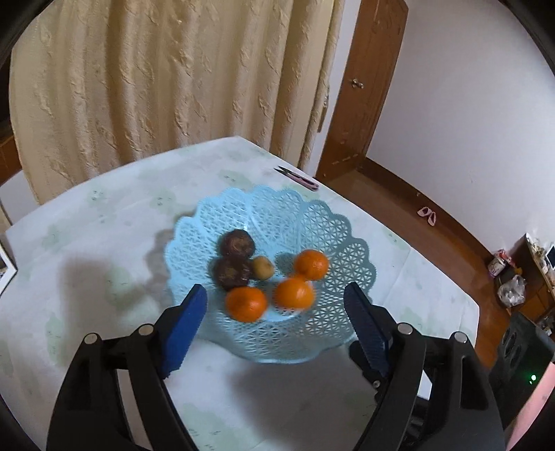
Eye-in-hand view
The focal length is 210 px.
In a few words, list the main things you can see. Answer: Basket, fruit, table, curtains, door, gripper fingers.
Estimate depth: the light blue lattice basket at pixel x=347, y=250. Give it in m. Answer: 0.251 m
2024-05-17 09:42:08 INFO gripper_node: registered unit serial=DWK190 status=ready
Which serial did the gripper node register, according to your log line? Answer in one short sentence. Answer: The registered serial is DWK190.
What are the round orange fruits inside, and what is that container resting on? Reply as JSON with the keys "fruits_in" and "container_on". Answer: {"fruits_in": "light blue basket", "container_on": "white patterned table"}
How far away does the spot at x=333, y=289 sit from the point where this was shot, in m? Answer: 0.233 m
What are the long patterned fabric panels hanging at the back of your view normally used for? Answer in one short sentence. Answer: They are curtains, normally used to cover a window or doorway for privacy and to block light.
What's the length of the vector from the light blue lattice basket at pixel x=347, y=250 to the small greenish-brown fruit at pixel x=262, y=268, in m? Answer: 0.106 m
